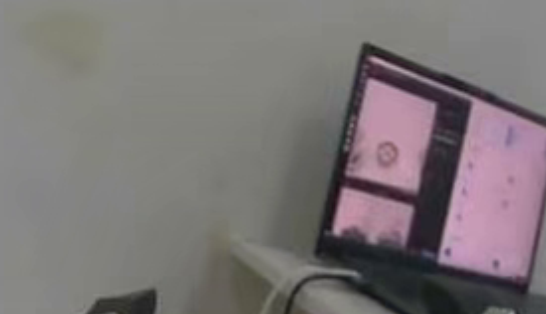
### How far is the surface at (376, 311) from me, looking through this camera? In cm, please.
60.1 centimetres.

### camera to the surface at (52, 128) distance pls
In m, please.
0.697 metres.

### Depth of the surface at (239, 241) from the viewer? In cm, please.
78.3 centimetres.

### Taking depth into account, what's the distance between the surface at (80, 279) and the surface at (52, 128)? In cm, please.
17.1 centimetres.

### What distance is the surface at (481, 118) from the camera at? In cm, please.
87.2 centimetres.

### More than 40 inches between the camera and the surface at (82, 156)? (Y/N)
N.

